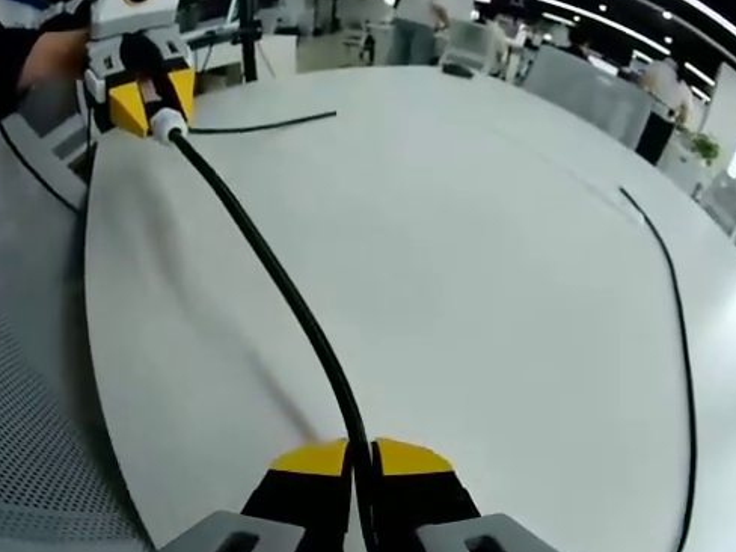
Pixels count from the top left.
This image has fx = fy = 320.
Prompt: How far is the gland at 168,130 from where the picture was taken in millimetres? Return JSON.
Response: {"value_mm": 145}

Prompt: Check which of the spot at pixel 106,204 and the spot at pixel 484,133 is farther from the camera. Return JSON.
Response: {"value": "spot at pixel 484,133"}

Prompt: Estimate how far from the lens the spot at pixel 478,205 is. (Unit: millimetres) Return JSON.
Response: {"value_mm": 288}

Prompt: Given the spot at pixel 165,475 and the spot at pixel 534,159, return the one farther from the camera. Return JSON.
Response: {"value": "spot at pixel 534,159"}

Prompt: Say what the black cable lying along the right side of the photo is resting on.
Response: A white table

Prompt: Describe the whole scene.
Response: Two grippers with yellow-tipped jaws hold a black cable above a white table, one at the bottom of the view and one at the upper left. Other black cables lie on the table. Behind it is a bright office-like room with people, chairs and ceiling lights.

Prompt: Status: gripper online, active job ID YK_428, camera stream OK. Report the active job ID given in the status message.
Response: YK_428

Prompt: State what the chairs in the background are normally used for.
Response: Sitting on

